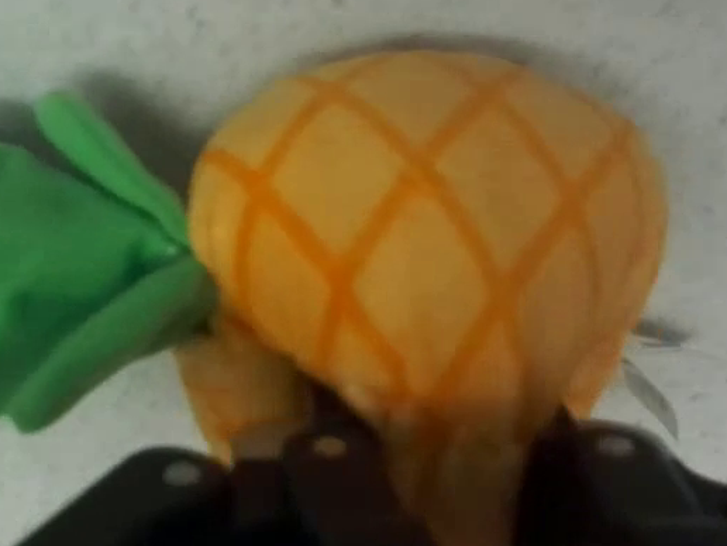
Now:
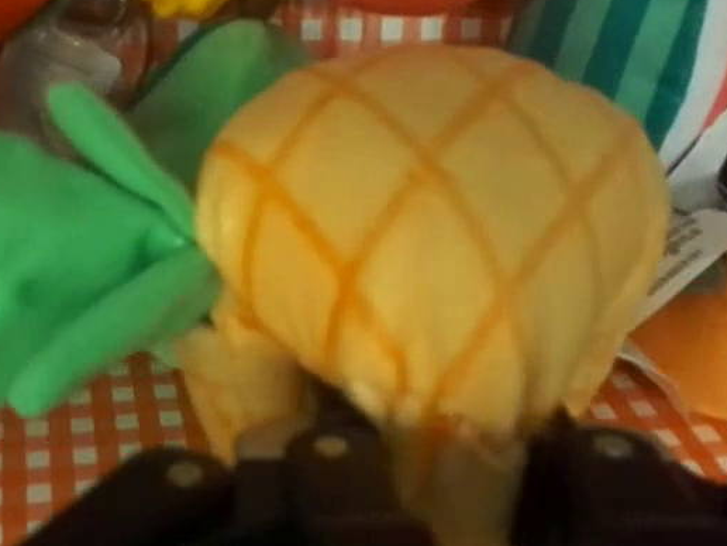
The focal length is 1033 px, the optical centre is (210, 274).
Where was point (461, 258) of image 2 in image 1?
moved
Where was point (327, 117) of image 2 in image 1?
moved
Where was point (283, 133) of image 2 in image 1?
moved
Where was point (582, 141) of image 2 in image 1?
moved
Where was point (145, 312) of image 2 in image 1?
moved
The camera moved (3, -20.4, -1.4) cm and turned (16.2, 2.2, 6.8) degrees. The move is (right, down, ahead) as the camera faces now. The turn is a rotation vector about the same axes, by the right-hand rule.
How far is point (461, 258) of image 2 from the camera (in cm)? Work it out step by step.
In image 1: it moved, so can't triangulate
Depth ≈ 13.6 cm
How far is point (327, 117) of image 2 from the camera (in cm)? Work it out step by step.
In image 1: it moved, so can't triangulate
Depth ≈ 14.7 cm
